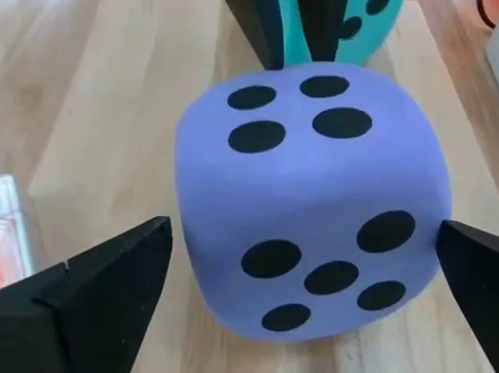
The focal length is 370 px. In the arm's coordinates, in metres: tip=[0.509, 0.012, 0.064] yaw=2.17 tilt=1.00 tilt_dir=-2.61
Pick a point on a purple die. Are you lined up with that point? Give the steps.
Purple die: pixel (312, 185)
Going straight down, the gripper lands at: (307, 233)
Offset right in the image: about -0.003 m
Offset up in the image: about 0.001 m
Image right, in the arm's axes = (cos(yaw), sin(yaw)) = (cos(2.17), sin(2.17)) = (-0.564, 0.826)
Image up, in the arm's axes = (-sin(yaw), cos(yaw)) = (-0.826, -0.564)
Move = offset right * image right + offset up * image up = -0.003 * (-0.564, 0.826) + 0.001 * (-0.826, -0.564) = (0.001, -0.003) m
New position = tip + move = (0.509, 0.012) + (0.001, -0.003) = (0.510, 0.009) m
Distance to move = sqrt(0.001^2 + (-0.003)^2) = 0.003 m
Lined up (within 0.02 m)? 0.003 < 0.02, so yes
